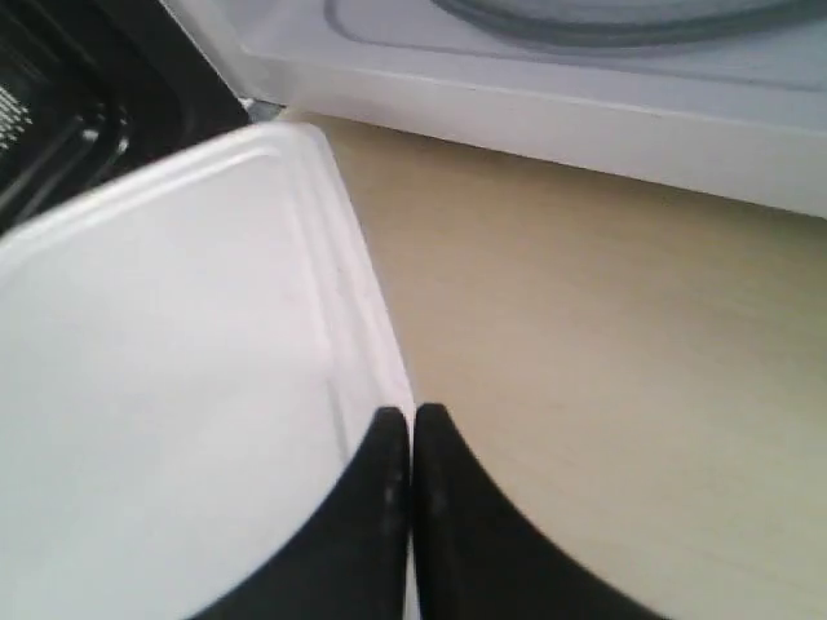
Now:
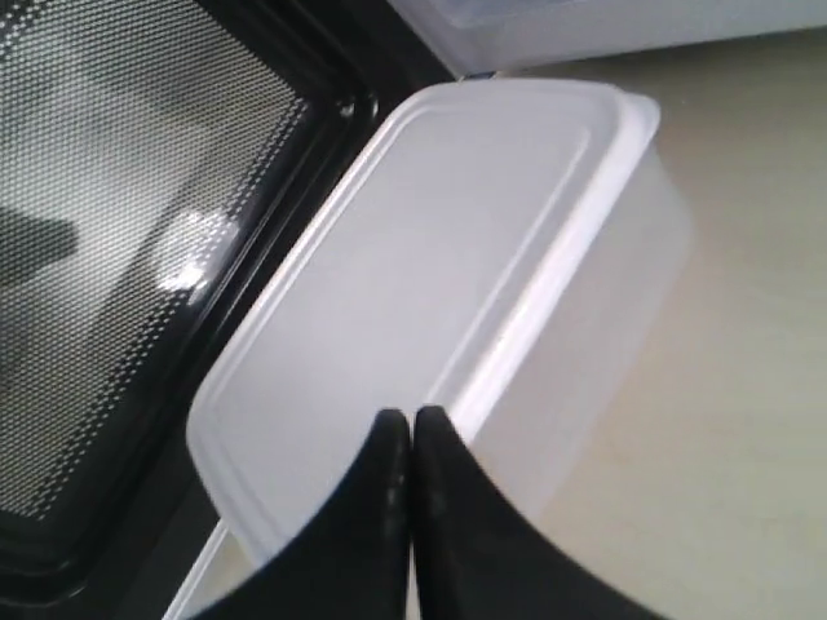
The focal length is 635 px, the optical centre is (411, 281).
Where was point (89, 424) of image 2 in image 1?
out of view
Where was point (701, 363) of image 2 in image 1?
hidden
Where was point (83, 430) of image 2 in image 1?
out of view
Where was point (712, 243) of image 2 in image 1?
[441, 360]
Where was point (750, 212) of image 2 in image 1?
[479, 334]
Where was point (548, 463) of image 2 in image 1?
hidden
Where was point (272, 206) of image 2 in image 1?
out of view
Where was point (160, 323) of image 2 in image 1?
out of view
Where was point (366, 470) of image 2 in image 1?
on the gripper
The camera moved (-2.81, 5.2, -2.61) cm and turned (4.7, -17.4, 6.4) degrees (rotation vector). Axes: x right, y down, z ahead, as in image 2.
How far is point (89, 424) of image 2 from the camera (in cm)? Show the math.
Same point in image 1: out of view, so can't triangulate
Depth ≈ 25.9 cm
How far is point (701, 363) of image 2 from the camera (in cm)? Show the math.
Same point in image 1: hidden, so can't triangulate
Depth ≈ 20.3 cm
